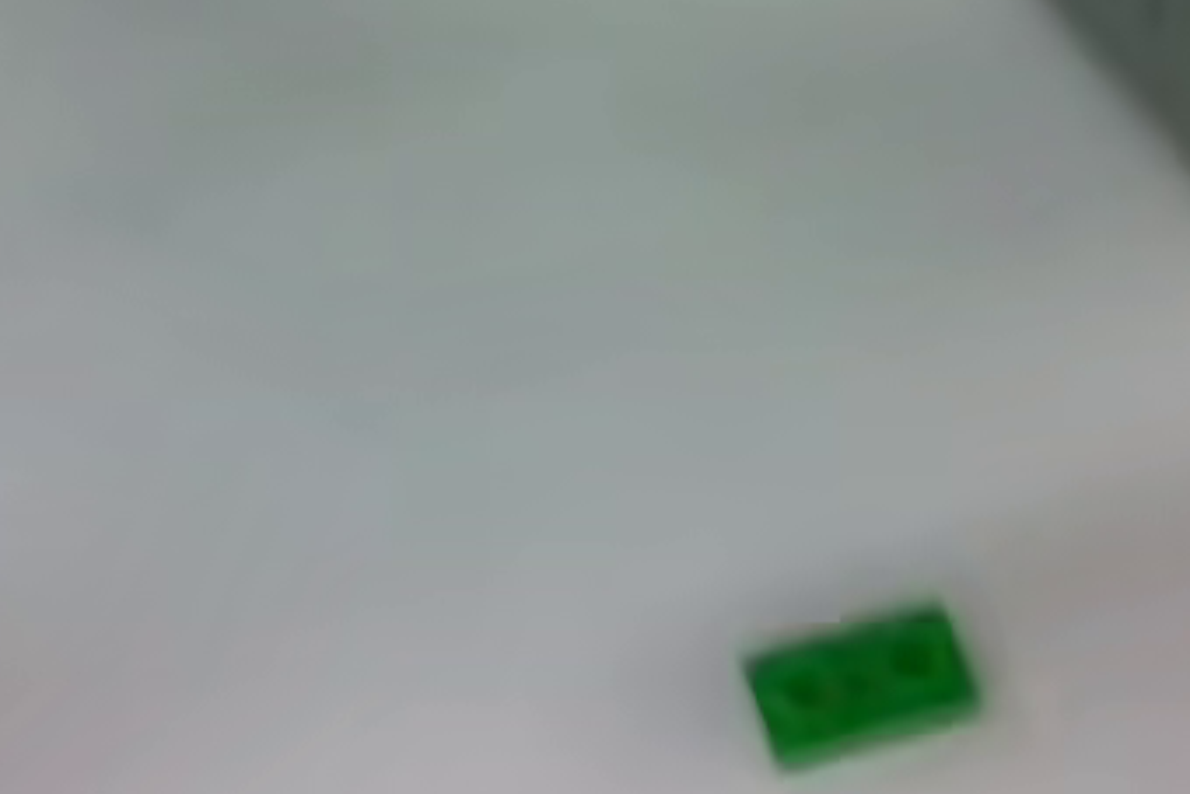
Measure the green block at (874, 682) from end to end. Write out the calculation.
Physical size ≈ 3.4 cm
Opposite edges: (762, 715), (967, 656)
Apparent size = √((967 - 762)² + (715 - 656)²) = 213 px
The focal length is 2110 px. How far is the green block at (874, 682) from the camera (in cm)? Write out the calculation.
Distance from the camera = focal length × physical size / apparent size = 2110 × 3.4 / 213 = 33.7 cm
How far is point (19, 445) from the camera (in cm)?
40.3
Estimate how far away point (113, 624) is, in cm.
37.6
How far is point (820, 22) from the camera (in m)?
0.427
